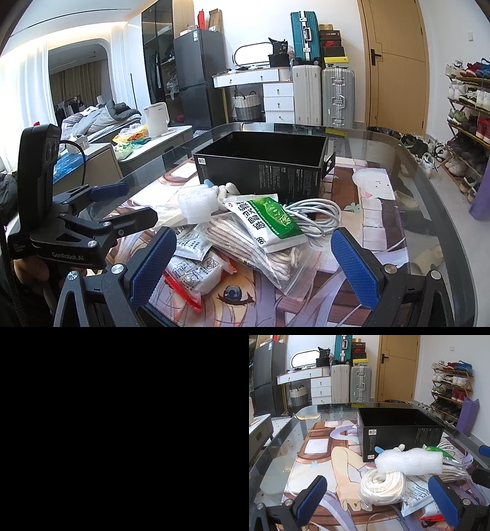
What is the distance between the black box near (401, 436) and the foam roll near (409, 460), measured point to point?
7.0 centimeters
Is it the case that the foam roll near (409, 460) is closer to the camera than point (285, 441)? True or false?
true
Check which of the black box near (401, 436) and point (351, 413) is farther from the camera.
point (351, 413)
Which sits in front relative to the camera, point (382, 409) or point (426, 405)?
point (382, 409)
Which is the more faraway one, point (332, 413) or point (280, 439)?
point (332, 413)
I'd like the distance from the camera to point (445, 397).
145.1 centimeters
